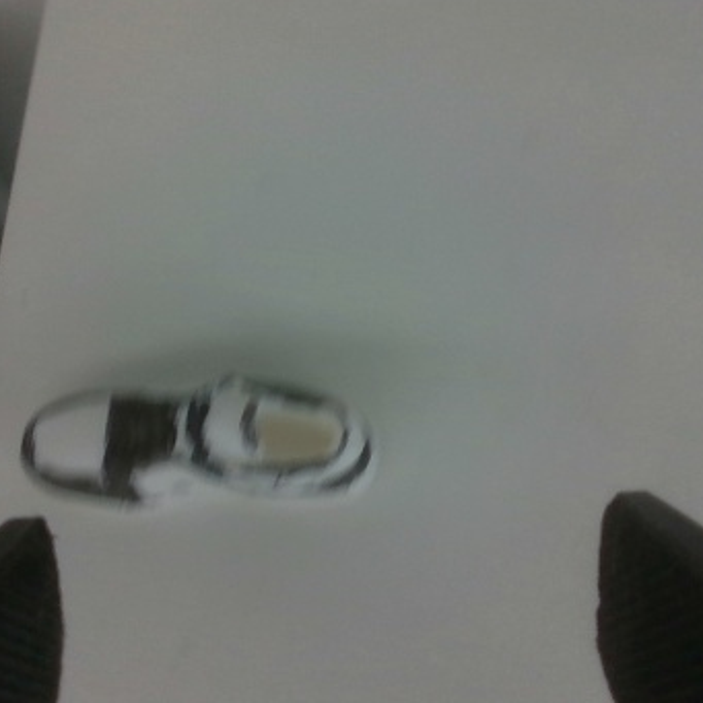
Robot, is the shoe near (271, 438) under 10 centimetres from your finger tips?
Answer: No.
